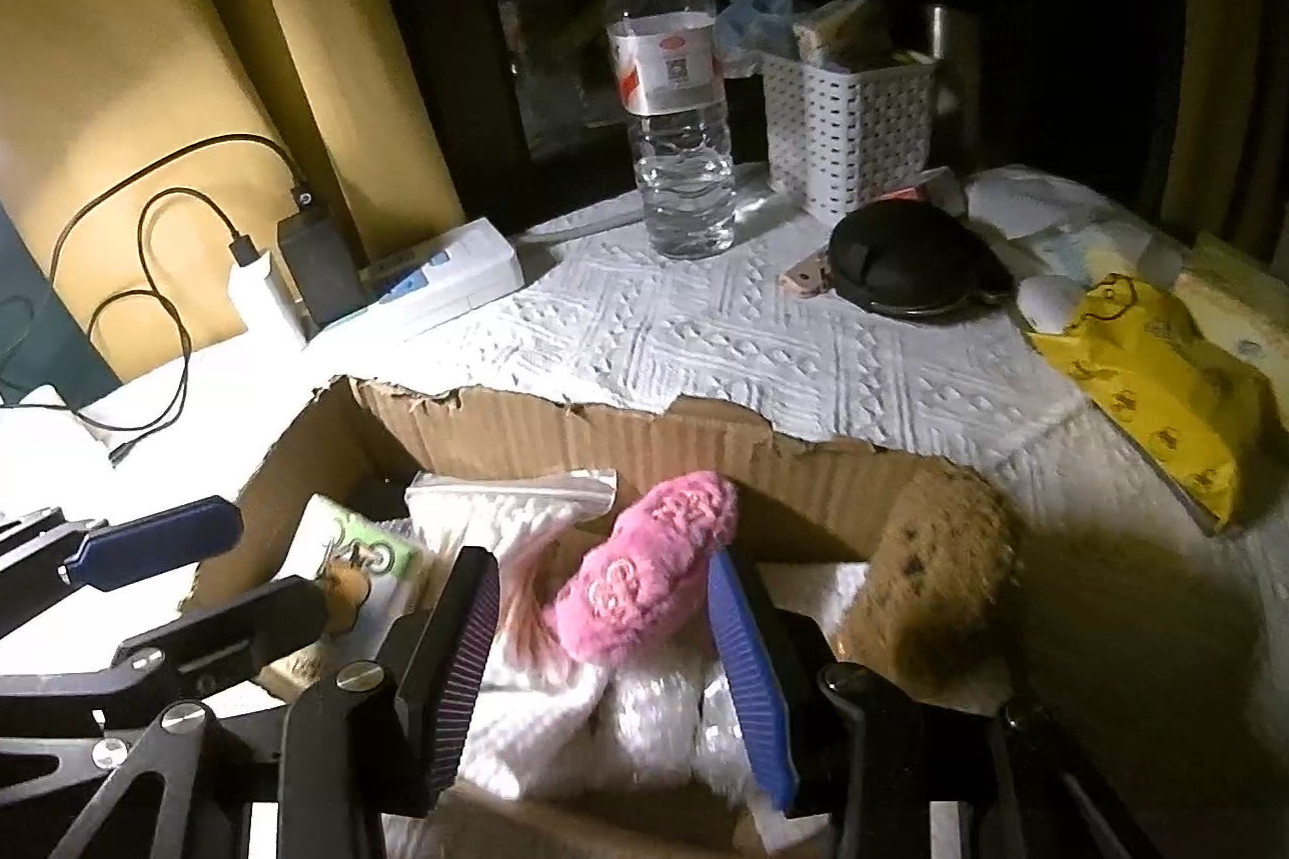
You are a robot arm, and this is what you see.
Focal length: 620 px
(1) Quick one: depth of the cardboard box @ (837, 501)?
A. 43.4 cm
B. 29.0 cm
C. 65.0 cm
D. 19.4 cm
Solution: D
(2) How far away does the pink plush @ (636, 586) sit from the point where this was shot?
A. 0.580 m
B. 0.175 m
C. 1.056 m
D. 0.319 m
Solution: B
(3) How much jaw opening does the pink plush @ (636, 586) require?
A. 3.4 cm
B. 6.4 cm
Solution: A
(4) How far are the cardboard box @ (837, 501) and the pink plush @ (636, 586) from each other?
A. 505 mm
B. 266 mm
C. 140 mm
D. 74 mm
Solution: D
